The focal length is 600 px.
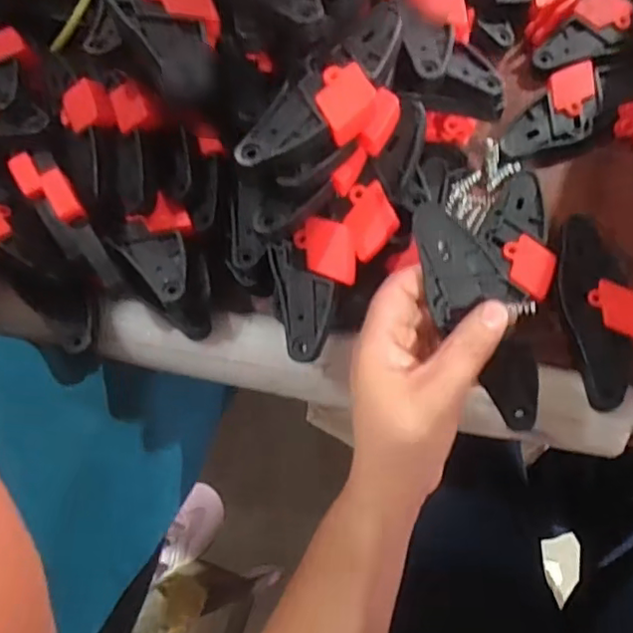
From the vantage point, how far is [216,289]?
0.392 metres

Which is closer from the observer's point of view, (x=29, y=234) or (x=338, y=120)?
(x=338, y=120)

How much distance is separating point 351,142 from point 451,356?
0.427 ft

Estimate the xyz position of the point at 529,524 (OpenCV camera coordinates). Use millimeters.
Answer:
(202, 196, 534)

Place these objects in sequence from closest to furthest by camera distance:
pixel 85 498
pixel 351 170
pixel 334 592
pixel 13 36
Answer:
1. pixel 334 592
2. pixel 351 170
3. pixel 85 498
4. pixel 13 36

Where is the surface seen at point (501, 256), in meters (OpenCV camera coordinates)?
(0.120, -0.038, 0.387)

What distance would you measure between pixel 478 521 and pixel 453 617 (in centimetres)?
9.0

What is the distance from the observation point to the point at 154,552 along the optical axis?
0.399 m

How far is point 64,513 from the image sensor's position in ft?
1.188

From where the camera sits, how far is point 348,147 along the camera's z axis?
338 millimetres

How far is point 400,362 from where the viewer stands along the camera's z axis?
1.009ft

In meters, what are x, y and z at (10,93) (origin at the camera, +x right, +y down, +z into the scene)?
(-0.191, -0.138, 0.410)

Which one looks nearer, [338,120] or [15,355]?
[338,120]

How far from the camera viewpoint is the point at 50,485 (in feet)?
1.180

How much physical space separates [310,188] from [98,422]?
20.2cm

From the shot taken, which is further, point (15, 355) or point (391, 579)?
point (15, 355)

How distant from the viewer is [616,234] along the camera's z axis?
0.395m

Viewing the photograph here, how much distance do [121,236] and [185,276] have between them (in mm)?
51

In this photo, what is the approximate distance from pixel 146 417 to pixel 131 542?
0.083 meters

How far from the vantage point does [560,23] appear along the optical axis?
1.413ft

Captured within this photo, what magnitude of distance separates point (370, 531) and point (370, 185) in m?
0.195

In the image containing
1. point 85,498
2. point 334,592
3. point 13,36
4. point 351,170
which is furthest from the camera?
point 13,36

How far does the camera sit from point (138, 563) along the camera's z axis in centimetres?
38.7
